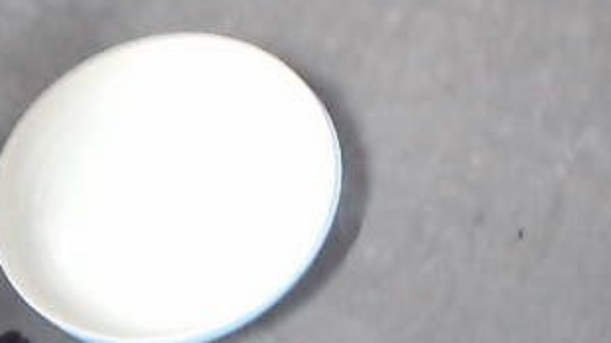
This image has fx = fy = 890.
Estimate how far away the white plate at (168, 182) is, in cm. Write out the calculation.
True size: about 19.9 cm
Edges: (43, 314), (288, 69)
Size in pixels = sqrt((288 - 43)^2 + (314 - 69)^2) = 346 px
Depth = focal length * true size / size in pixels = 890 * 19.9 / 346 = 51.2 cm
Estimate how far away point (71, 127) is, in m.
0.567
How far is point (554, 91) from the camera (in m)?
0.541
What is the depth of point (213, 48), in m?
0.568
